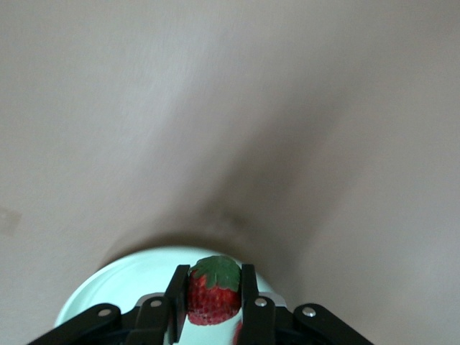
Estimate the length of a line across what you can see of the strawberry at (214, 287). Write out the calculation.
Actual size ≈ 3.3 cm
Opposite edges: (214, 256), (214, 324)
Size in pixels = 324 − 256 = 68 px
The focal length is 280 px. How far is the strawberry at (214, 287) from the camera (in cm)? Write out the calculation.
Distance from the camera = focal length × actual size ÷ size in pixels = 280 × 3.3 ÷ 68 = 13.6 cm
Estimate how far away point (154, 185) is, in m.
0.229
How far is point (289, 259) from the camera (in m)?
0.255
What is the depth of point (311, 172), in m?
0.238
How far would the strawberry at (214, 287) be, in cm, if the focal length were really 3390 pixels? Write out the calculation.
Distance from the camera = focal length × actual size ÷ size in pixels = 3390 × 3.3 ÷ 68 = 164.5 cm
